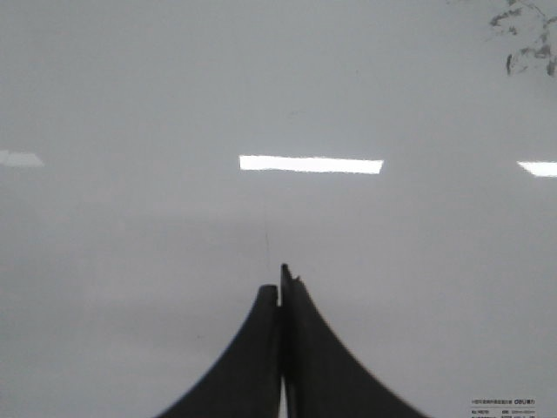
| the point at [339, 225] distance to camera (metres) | 0.31 |
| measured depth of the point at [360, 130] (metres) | 0.31 |
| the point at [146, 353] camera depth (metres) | 0.31 |
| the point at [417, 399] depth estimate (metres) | 0.30 |
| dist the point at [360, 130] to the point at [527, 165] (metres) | 0.12 |
